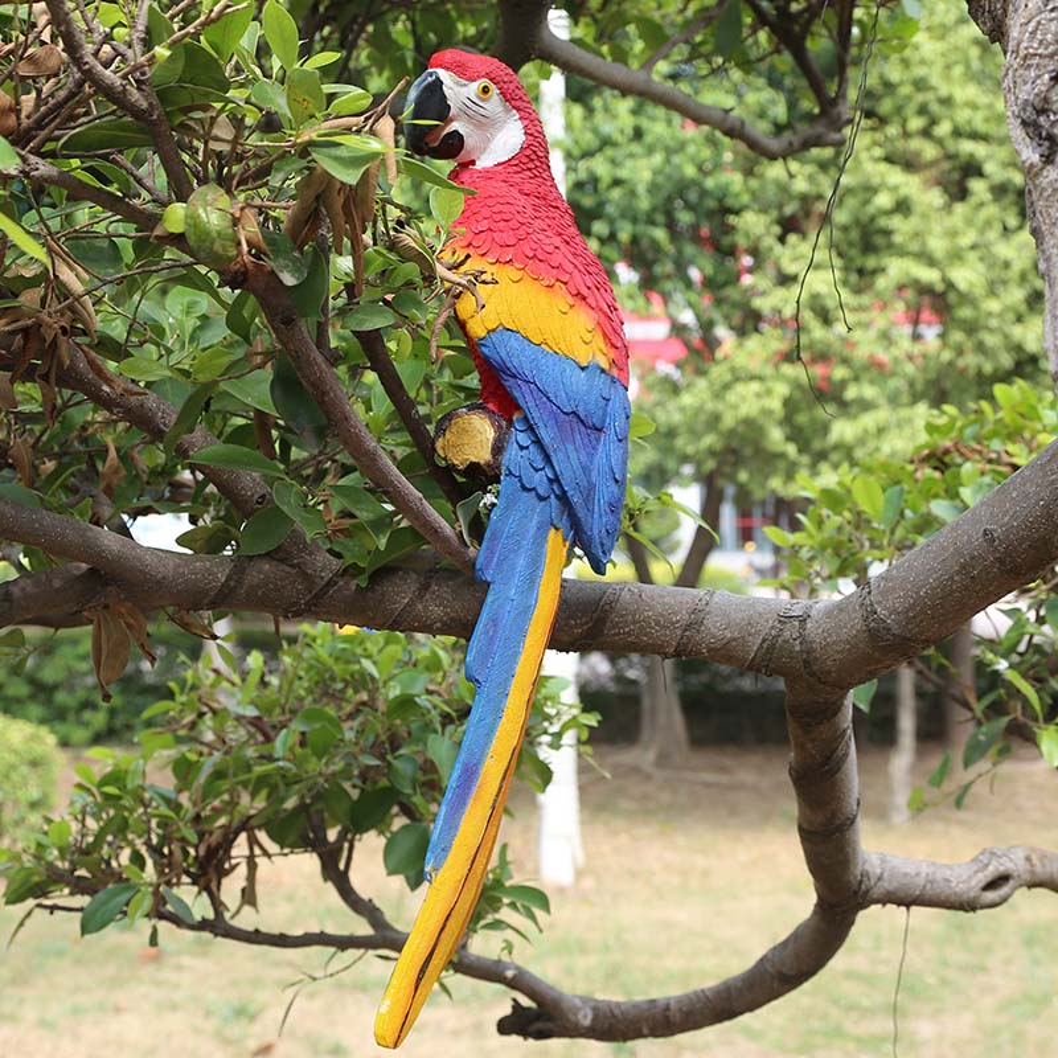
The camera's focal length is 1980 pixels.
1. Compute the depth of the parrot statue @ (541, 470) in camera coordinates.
From where the picture was taken, the parrot statue @ (541, 470) is about 118.8 centimeters away.
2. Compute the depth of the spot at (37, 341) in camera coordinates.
From where the picture was taken, the spot at (37, 341) is about 105.9 centimeters away.
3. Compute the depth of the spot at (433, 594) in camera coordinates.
From where the picture was taken, the spot at (433, 594) is about 121.5 centimeters away.
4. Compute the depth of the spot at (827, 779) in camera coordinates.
From where the picture was taken, the spot at (827, 779) is about 143.5 centimeters away.
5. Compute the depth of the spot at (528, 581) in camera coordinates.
From where the picture was taken, the spot at (528, 581) is about 114.5 centimeters away.
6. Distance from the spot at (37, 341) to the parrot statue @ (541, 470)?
The vector from the parrot statue @ (541, 470) to the spot at (37, 341) has a length of 30.6 centimeters.
